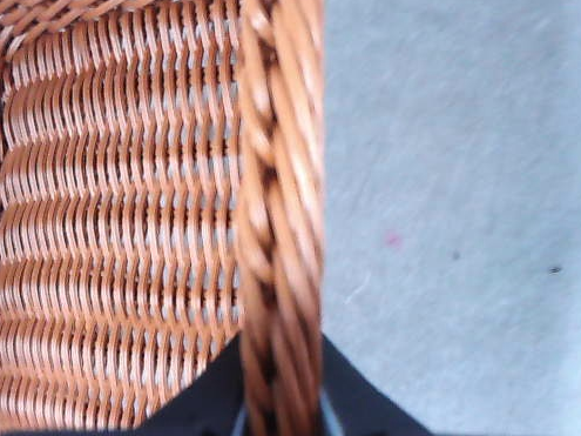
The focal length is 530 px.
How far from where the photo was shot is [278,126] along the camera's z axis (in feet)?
0.298

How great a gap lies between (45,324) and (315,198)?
16.9 centimetres

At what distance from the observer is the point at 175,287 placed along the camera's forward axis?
0.188 meters

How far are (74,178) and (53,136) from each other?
23mm

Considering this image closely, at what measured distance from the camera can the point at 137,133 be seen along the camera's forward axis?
0.204 m

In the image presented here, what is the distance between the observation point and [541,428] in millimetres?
287

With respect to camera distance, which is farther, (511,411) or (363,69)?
(363,69)

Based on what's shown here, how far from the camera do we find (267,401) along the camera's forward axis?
88mm

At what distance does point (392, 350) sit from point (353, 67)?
0.178 meters

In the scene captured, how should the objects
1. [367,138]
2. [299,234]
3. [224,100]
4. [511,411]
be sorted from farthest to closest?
1. [367,138]
2. [511,411]
3. [224,100]
4. [299,234]

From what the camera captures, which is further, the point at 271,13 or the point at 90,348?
the point at 90,348

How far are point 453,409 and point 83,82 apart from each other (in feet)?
0.831

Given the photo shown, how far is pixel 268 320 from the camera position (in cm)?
8.9

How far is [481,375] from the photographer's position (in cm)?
29.7

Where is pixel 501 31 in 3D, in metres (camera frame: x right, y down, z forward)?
(0.127, -0.113, 0.324)

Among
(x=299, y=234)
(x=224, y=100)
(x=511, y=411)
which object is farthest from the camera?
(x=511, y=411)

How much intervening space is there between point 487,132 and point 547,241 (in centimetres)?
7.2

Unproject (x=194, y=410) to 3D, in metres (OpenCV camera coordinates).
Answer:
(-0.015, 0.031, 0.084)

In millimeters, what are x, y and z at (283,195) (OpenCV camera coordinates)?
(-1, -4, 89)

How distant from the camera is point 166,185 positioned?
0.194 metres

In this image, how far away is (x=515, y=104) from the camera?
1.035 ft

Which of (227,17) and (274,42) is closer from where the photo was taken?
(274,42)
